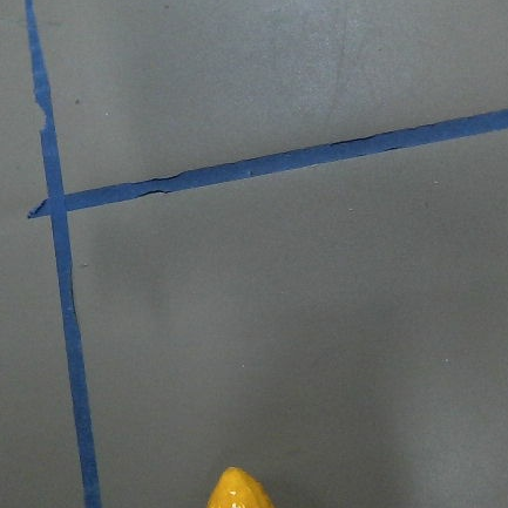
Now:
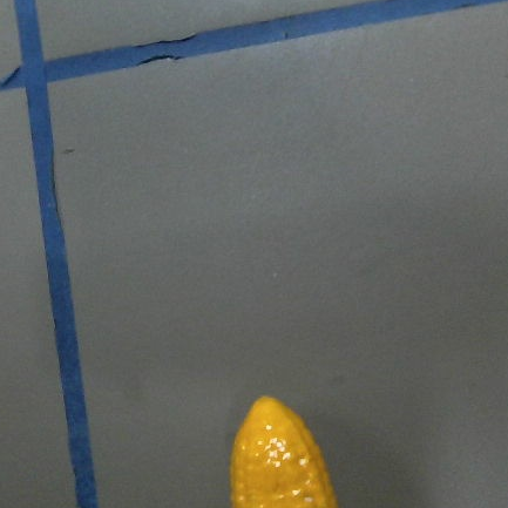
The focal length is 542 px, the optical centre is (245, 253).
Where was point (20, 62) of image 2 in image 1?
[46, 196]
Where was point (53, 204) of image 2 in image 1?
[71, 307]
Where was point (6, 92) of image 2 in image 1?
[36, 219]
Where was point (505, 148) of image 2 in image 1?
[426, 263]
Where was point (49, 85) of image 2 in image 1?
[69, 213]
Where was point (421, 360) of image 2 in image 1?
[362, 436]
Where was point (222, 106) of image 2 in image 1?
[201, 230]
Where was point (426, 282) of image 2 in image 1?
[365, 371]
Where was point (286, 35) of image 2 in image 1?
[251, 174]
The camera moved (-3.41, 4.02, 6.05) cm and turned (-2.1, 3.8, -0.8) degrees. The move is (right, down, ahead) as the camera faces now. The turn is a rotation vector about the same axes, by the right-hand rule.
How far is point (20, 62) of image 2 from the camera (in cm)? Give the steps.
In image 1: (46, 196)
Lens distortion: small
With the camera's turn undone = (46, 196) rotated by (2.1, -3.8, 0.8) degrees = (4, 171)
Shift in y = 171 - 62 = 109 px
Pixels from centre = 171 - 253 = -82 px
Depth = (focal length * move down - pixels from centre * move ahead) / shift = (542 * 4.02 - (-82) * 6.05) / 109 = (2178.84 - (-496.1)) / 109 = 2674.94 / 109 = 24.5 cm
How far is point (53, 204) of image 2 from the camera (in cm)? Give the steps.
In image 1: (71, 307)
Lens distortion: small
With the camera's turn undone = (71, 307) rotated by (2.1, -3.8, 0.8) degrees = (30, 285)
Shift in y = 285 - 204 = 81 px
Pixels from centre = 285 - 253 = 32 px
Depth = (focal length * move down - pixels from centre * move ahead) / shift = (542 * 4.02 - 32 * 6.05) / 81 = (2178.84 - 193.6) / 81 = 1985.24 / 81 = 24.5 cm
